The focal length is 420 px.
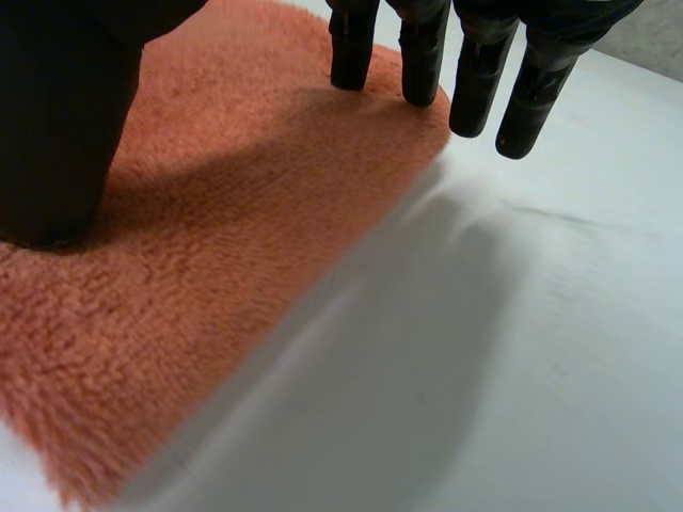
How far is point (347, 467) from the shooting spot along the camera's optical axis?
10.4 cm

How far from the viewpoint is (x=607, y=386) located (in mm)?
139

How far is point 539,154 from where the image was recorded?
0.869 feet

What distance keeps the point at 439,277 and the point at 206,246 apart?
3.43 inches

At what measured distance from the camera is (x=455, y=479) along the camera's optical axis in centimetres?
10.7

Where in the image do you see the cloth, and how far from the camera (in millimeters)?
(203, 214), 137 millimeters

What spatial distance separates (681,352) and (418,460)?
120mm

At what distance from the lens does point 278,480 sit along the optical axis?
98mm

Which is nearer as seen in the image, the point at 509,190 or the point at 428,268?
the point at 428,268

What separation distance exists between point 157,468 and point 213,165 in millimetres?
103

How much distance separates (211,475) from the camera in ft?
0.319

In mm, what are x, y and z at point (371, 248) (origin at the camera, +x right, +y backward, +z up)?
(13, -162, 2)

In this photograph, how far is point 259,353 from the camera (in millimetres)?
120

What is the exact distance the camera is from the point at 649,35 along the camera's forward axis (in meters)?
0.540

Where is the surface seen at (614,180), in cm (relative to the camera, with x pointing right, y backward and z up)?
(17.1, -25.8, 4.5)

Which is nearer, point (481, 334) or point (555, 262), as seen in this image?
point (481, 334)

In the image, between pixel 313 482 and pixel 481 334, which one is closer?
pixel 313 482

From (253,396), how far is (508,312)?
98mm
